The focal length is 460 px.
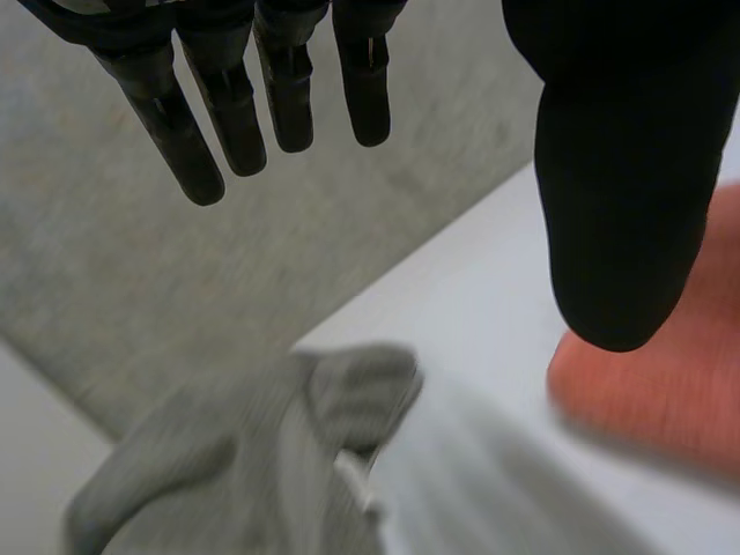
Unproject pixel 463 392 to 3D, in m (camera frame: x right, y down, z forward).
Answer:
(0.071, 0.086, 0.352)

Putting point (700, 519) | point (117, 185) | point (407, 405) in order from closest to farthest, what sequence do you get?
point (700, 519), point (407, 405), point (117, 185)

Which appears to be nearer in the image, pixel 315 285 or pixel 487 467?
pixel 487 467

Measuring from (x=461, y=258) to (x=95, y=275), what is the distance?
0.513 meters

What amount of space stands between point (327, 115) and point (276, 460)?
0.519 m

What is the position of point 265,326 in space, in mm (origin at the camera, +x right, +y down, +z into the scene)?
(-166, 71, 711)

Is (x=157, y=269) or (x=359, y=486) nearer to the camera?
(x=359, y=486)

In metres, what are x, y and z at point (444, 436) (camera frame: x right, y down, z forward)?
(0.052, 0.111, 0.323)

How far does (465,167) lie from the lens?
2.412 ft

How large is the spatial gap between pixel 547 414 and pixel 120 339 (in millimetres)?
615

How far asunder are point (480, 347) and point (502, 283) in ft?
0.313

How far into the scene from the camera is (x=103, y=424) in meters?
0.684

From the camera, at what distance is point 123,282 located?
2.140 feet

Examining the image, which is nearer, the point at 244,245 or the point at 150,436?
the point at 150,436

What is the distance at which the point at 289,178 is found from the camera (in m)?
0.677

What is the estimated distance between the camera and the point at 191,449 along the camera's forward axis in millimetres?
356

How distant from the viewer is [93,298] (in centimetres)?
64.8

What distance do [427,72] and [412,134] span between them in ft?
0.314

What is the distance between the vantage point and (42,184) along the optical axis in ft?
1.986

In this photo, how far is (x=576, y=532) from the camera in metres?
0.215

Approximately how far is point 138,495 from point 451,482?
9.85 inches

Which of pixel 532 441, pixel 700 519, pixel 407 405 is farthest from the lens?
pixel 407 405

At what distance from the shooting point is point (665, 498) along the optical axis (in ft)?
0.670
